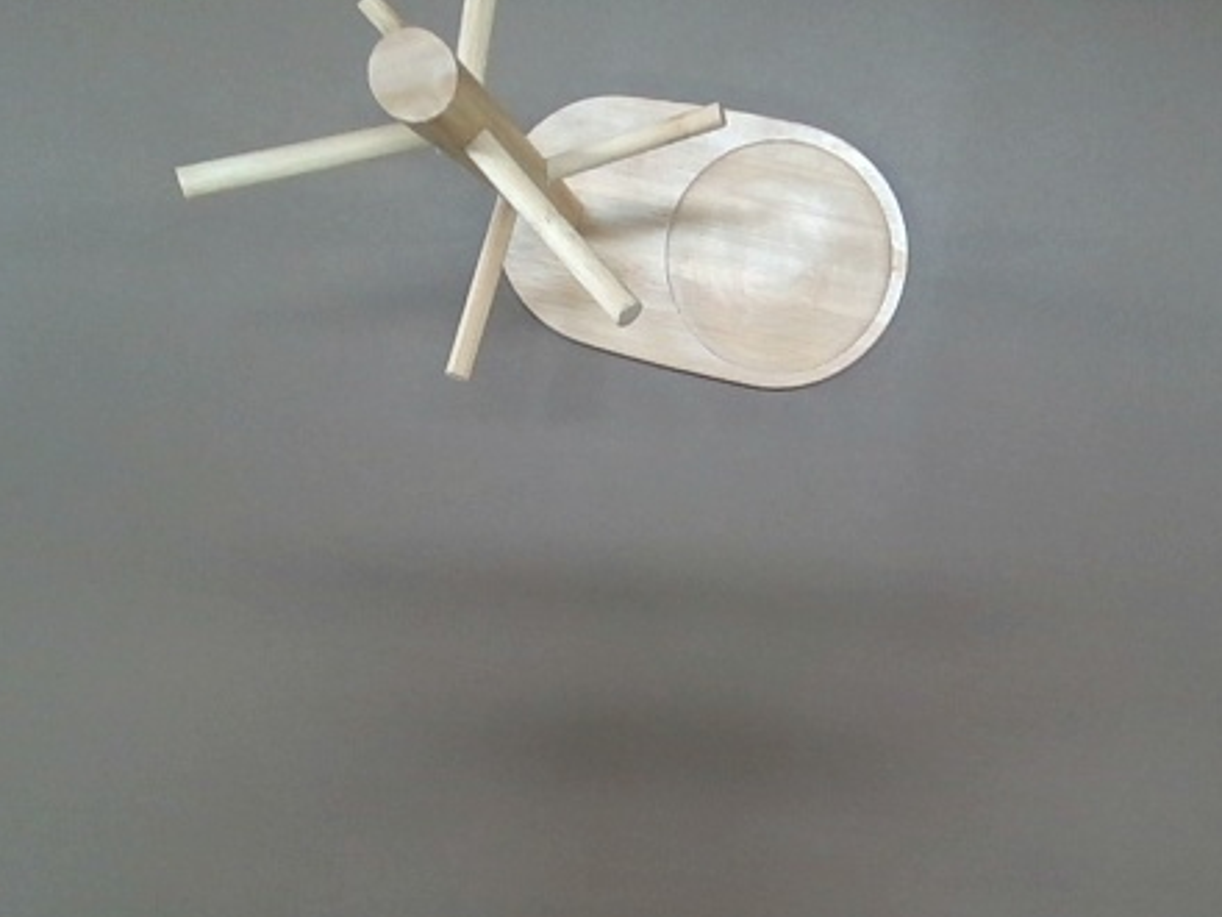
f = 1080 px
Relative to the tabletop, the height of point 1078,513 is 0.0 cm.
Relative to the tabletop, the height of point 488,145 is 24.6 cm.
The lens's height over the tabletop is 58.9 cm.
